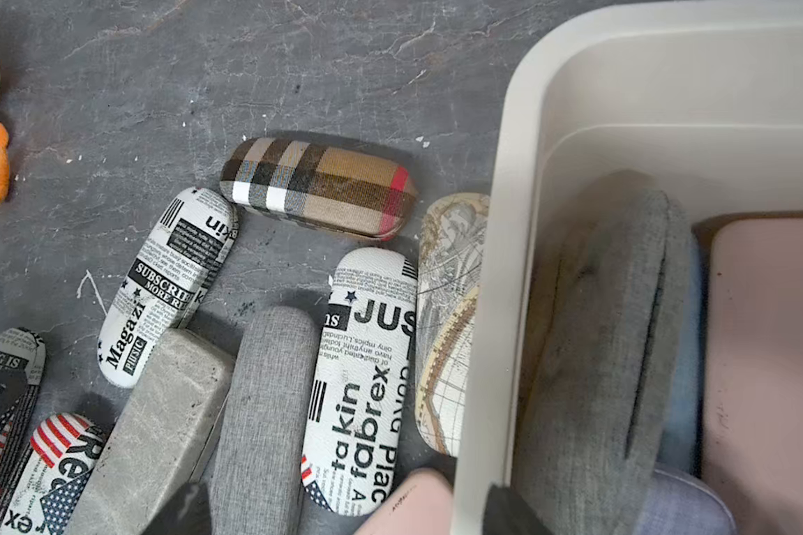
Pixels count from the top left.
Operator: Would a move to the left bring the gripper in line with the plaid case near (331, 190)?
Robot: Yes
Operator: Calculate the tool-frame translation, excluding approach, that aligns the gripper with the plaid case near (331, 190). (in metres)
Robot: In the gripper's own frame, pointing the fingers straight at the plaid case near (331, 190) calls for a shift of 0.017 metres left and 0.036 metres down.
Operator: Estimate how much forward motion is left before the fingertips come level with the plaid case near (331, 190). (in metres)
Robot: Along where the gripper points, the separation between its tips and the plaid case near (331, 190) is 0.261 metres.
